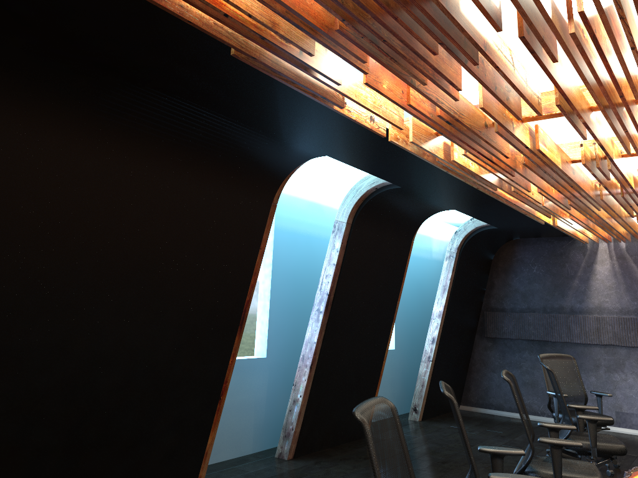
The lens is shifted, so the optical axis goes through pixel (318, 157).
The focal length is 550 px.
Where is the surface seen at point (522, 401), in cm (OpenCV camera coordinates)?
(168, 203, 452)

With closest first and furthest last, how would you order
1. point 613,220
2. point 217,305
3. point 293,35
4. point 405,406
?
point 293,35 → point 217,305 → point 613,220 → point 405,406

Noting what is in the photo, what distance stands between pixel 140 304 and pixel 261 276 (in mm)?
2881

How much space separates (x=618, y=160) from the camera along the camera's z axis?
15.3 feet

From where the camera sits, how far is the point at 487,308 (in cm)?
1010

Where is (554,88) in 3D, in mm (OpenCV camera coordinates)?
(1453, -422, 3367)

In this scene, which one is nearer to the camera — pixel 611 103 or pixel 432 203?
pixel 611 103

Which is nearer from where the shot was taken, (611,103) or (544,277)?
(611,103)

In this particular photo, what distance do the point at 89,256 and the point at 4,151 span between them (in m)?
0.97

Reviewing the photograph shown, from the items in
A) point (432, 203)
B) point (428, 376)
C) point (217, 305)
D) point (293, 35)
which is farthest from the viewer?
point (428, 376)

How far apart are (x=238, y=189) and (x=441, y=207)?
3346mm

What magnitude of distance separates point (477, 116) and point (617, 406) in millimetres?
7158

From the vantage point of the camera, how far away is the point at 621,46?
272 cm

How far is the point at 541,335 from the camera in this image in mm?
9434

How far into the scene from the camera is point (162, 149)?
14.0ft

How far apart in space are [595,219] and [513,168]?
9.67 ft

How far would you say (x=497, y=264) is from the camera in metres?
10.2

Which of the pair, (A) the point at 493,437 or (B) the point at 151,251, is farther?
(A) the point at 493,437

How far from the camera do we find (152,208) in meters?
4.31

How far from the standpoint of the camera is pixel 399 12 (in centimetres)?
245

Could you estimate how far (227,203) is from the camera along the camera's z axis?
4.91 meters

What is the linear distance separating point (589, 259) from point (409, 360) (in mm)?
3551

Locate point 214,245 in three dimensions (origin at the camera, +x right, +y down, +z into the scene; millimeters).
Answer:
(-932, 786, 4853)
